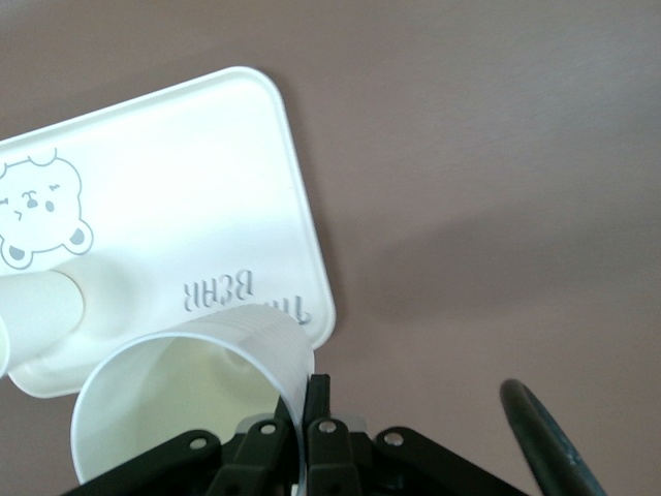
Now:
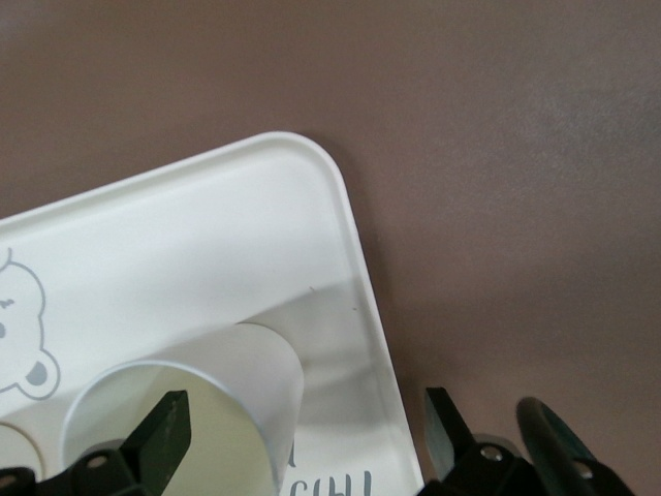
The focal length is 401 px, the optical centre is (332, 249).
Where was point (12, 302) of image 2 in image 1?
[58, 186]
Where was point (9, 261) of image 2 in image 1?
[55, 157]
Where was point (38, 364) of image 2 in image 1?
[78, 230]
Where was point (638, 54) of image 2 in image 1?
[470, 21]
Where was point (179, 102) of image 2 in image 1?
[172, 45]
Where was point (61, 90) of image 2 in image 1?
[88, 33]
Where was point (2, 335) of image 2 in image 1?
[52, 209]
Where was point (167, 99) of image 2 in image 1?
[164, 42]
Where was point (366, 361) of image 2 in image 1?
[297, 223]
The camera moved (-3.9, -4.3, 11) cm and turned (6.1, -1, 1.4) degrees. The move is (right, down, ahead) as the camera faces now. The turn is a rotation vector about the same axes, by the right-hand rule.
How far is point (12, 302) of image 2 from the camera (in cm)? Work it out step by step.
Match in image 1: (58, 186)
Lens distortion: small
Without the rotation = (58, 186) rotated by (-6.1, 1, -1.4) degrees = (70, 236)
Shift in y = 236 - 302 = -66 px
Pixels from centre = 236 - 249 = -13 px
Depth = (focal length · move down - pixels from centre · move ahead) / shift = (401 · (-4.3) - (-13) · 11) / (-66) = (-1724.3 - (-143)) / (-66) = -1581.3 / (-66) = 24.0 cm
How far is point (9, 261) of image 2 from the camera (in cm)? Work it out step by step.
Match in image 1: (55, 157)
Lens distortion: small
Without the rotation = (55, 157) rotated by (-6.1, 1, -1.4) degrees = (68, 208)
Shift in x = 68 - 9 = 59 px
Pixels from centre = 68 - 332 = -264 px
Depth = (focal length · move right - pixels from centre · move ahead) / shift = (401 · (-3.9) - (-264) · 11) / 59 = (-1563.9 - (-2904)) / 59 = 1340.1 / 59 = 22.7 cm
